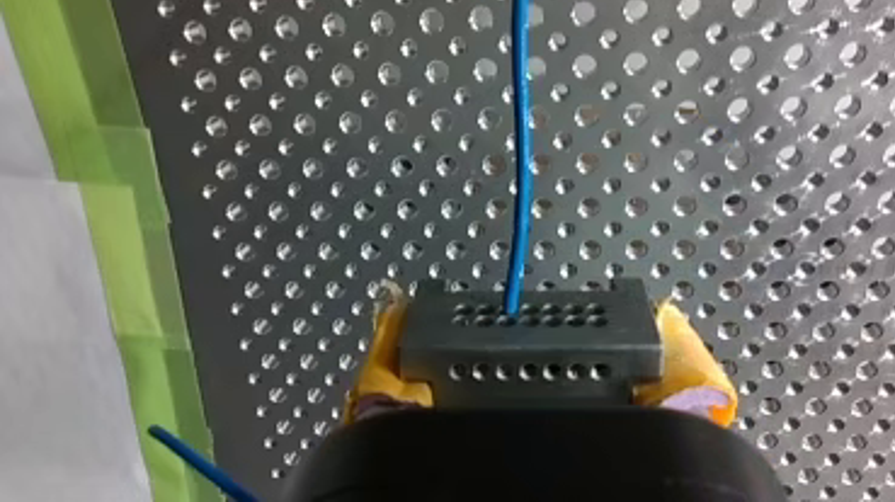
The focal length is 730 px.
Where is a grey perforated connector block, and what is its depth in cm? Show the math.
Location: (566, 355)
Endpoints: (401, 345), (658, 342)
Apparent size = sqrt((658 - 401)^2 + (345 - 342)^2) = 257 px
Actual size ≈ 4.0 cm
Depth = focal length * actual size / apparent size = 730 * 4.0 / 257 = 11.4 cm
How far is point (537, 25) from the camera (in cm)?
28.5
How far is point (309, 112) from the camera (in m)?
0.310
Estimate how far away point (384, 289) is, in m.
0.340
